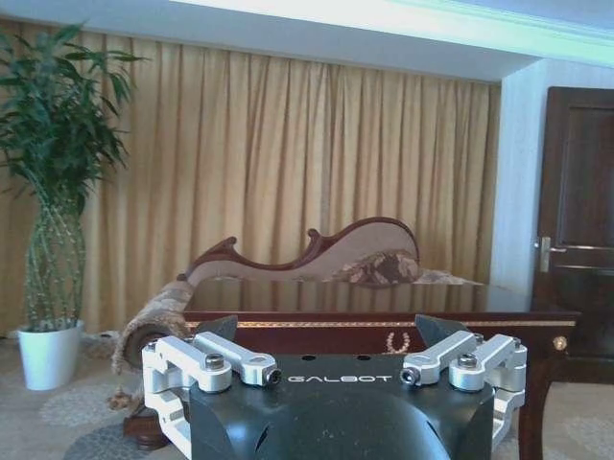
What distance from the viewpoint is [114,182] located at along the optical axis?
289.7 cm

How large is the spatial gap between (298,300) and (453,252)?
2698 mm

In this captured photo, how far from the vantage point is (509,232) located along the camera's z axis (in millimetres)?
2909

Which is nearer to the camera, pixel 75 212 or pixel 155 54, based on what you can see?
pixel 75 212

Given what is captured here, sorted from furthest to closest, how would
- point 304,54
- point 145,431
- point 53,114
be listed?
point 304,54 → point 53,114 → point 145,431

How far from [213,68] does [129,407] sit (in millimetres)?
2483

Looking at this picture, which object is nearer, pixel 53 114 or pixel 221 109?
pixel 53 114

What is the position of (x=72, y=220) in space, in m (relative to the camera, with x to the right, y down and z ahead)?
(-1.442, -0.084, 2.299)

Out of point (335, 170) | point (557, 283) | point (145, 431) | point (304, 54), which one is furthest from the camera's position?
point (335, 170)

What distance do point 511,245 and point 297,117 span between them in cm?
197.7

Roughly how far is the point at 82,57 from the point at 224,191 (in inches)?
50.68

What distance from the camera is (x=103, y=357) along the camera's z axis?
266.0 cm

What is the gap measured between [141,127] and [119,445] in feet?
7.216

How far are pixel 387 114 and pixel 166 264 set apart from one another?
7.437 ft

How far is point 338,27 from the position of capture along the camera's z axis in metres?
2.394

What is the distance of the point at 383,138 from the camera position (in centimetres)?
333.3

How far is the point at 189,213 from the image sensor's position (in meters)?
3.027

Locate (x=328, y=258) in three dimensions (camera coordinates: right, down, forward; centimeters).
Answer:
(14.3, 16.7, 267.2)

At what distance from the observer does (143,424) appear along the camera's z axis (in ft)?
5.384

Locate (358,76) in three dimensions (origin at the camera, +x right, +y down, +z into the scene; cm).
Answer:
(43.2, -136.8, 325.1)

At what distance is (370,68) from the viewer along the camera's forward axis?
327.4 cm

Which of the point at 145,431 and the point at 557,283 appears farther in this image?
the point at 557,283

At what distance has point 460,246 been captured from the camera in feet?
11.604
